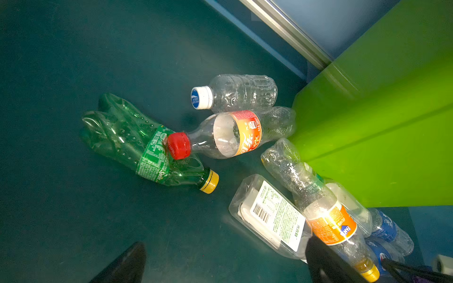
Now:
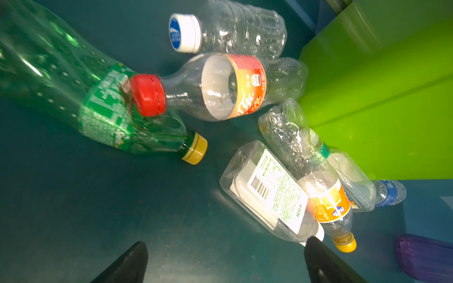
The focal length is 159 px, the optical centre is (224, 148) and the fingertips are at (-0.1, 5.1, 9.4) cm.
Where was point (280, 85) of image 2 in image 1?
[273, 125]
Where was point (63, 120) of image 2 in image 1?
[127, 165]
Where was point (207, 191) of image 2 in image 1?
[219, 216]
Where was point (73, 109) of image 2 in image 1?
[136, 159]
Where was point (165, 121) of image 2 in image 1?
[189, 162]
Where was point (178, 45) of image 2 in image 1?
[197, 105]
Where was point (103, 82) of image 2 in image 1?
[153, 140]
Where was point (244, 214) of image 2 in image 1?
[251, 235]
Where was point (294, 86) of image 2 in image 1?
[285, 124]
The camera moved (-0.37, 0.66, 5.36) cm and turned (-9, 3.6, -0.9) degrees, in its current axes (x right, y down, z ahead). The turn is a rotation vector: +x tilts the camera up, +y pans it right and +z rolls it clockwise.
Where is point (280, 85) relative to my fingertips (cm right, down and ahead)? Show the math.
Match in image 1: (273, 125)
Lens distortion: small, but non-square pixels can throw off triangulation
Estimated depth ≈ 18.9 cm
Right of the camera ≈ 6.7 cm
Down from the camera ≈ -7.0 cm
Offset = (right, down, depth) − fingertips = (6.7, -7.0, 18.9) − (-0.1, 5.1, 9.4) = (6.8, -12.1, 9.5) cm
Between the fingers? no
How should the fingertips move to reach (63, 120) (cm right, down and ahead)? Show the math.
Match in image 1: (127, 165)
Lens distortion: small
Without the rotation = (127, 165) rotated by (9, -3.6, 0.9) degrees = (113, 138)
Disparity in x = 113 − 63 = 50 px
Pixels from centre = 113 − 224 = -111 px
Depth = (focal length × move right − pixels from centre × move ahead) / disparity = (159 × (-0.37) − (-111) × 5.36) / 50 = (-58.83 − (-594.96)) / 50 = 536.13 / 50 = 10.7 cm
Right of the camera = (x − centre x) × depth / focal length = (63 − 224) × 10.7 / 159 = -10.8 cm
Down from the camera = (y − centre y) × depth / focal length = (120 − 148) × 10.7 / 159 = -1.9 cm
Offset = (right, down, depth) − fingertips = (-10.8, -1.9, 10.7) − (-0.1, 5.1, 9.4) = (-10.7, -7.0, 1.3) cm
Between the fingers? no
